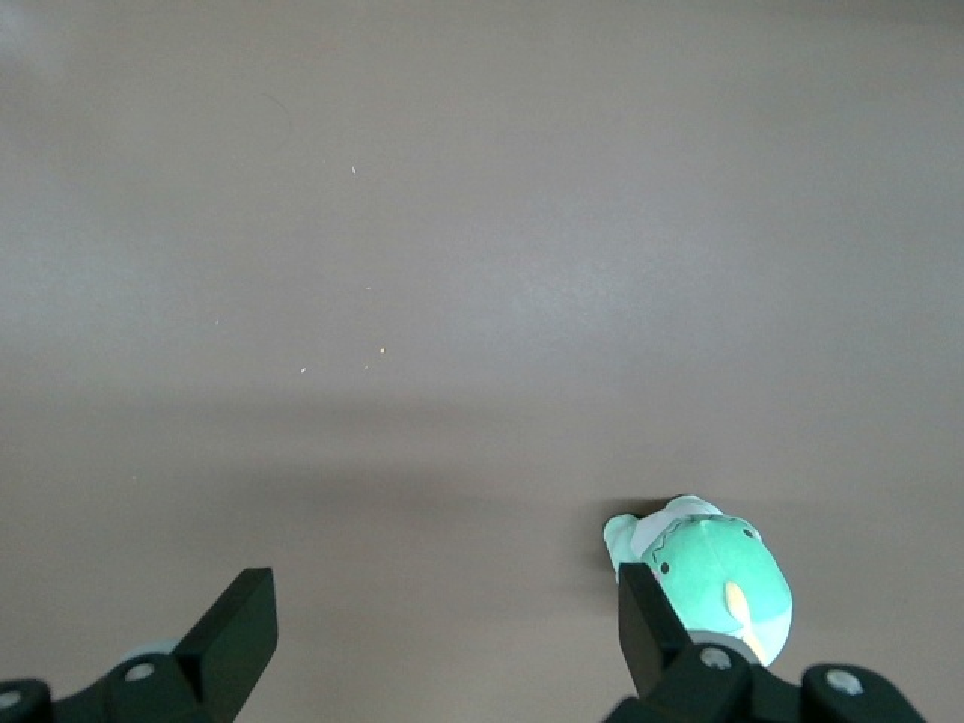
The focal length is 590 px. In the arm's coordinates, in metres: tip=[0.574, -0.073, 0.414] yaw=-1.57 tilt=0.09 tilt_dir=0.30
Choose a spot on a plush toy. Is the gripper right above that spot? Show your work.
Plush toy: at (725, 583)
Going straight down, the gripper lands at: (482, 410)
Gap right in the picture ≈ 0.170 m
Gap up in the picture ≈ -0.101 m
Picture right, in the arm's axes = (cos(yaw), sin(yaw)) = (cos(-1.57), sin(-1.57)) = (0.001, -1.000)
Picture up, in the arm's axes = (-sin(yaw), cos(yaw)) = (1.000, 0.001)
Move = gap right × picture right + gap up × picture up = 0.170 × (0.001, -1.000) + (-0.101) × (1.000, 0.001) = (-0.101, -0.170) m
New position = tip + move = (0.574, -0.073) + (-0.101, -0.170) = (0.473, -0.243) m
Length of the move = √((-0.101)² + (-0.170)²) = 0.198 m
Lined up (within 0.02 m)? 0.198 ≥ 0.02, so no
